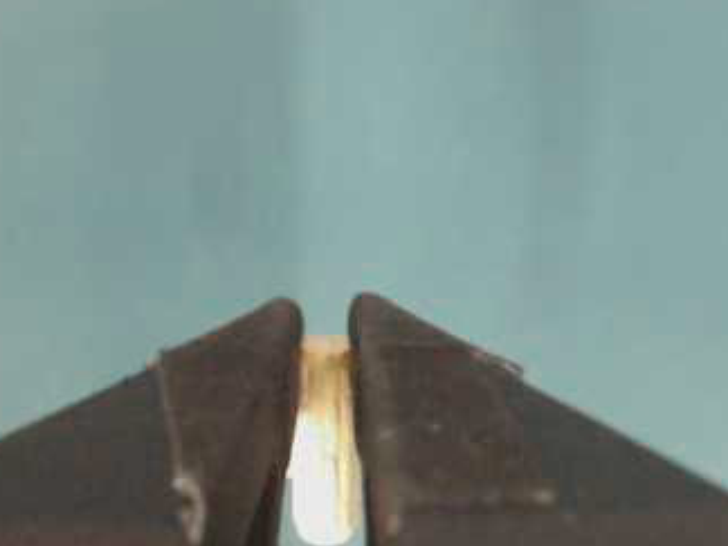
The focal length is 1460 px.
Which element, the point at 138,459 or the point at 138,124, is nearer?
the point at 138,459

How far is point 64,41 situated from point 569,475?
0.448 feet

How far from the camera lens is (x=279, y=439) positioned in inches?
5.51

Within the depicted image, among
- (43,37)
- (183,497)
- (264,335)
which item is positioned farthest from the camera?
(43,37)

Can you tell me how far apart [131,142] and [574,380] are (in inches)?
2.95

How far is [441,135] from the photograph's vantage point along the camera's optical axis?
8.45 inches

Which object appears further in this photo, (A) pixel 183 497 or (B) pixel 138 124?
(B) pixel 138 124

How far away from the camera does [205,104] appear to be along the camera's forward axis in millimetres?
213

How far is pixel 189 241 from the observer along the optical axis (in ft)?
0.71

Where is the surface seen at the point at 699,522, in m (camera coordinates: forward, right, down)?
(0.088, 0.020, 0.015)

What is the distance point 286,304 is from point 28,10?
3.41 inches

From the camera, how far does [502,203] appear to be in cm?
21.6

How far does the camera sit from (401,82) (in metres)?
0.21

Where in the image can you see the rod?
(322, 468)

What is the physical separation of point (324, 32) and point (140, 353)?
0.180ft

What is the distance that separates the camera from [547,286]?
21.8 centimetres

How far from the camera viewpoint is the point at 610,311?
0.22m

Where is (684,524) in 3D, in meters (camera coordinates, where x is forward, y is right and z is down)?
(0.087, 0.019, 0.015)
